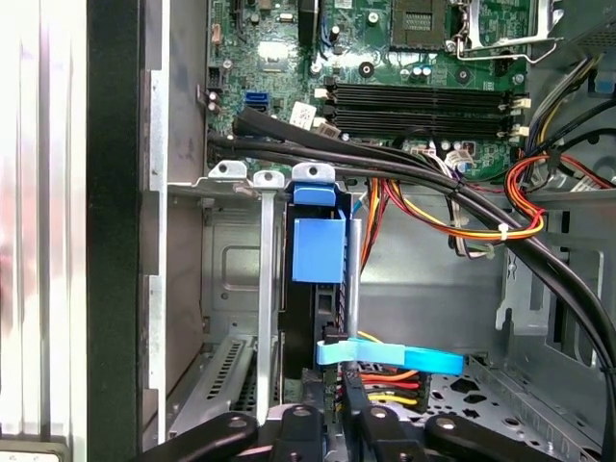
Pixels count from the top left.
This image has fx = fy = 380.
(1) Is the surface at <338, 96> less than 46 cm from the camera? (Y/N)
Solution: Y
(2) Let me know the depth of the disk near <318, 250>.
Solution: Roughly 15.6 cm
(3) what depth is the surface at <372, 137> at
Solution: Roughly 28.8 cm
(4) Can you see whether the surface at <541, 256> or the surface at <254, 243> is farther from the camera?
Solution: The surface at <254, 243>
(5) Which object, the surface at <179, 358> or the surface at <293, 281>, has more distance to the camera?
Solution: The surface at <179, 358>
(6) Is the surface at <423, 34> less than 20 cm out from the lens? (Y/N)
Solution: N
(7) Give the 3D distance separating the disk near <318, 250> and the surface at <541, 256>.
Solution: Roughly 13.9 cm
